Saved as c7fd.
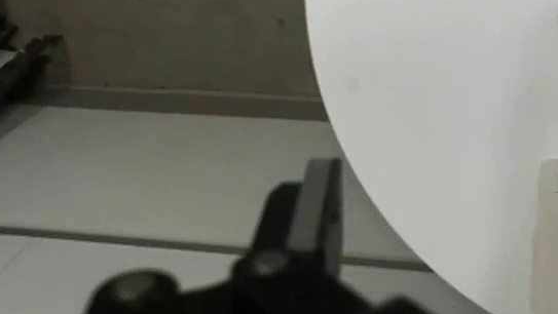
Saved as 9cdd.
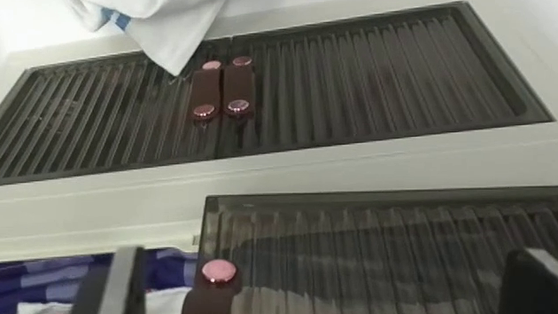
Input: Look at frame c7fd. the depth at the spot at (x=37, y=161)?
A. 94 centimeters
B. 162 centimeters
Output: B
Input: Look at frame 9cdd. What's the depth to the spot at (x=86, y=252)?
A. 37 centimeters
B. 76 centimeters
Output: A
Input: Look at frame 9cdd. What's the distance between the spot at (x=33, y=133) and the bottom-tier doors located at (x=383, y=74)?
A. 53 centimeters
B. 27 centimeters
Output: B
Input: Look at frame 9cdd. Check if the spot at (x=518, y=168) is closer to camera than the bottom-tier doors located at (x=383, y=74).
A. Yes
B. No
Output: A
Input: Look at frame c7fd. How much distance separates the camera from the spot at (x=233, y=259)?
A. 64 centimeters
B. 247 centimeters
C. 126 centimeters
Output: C
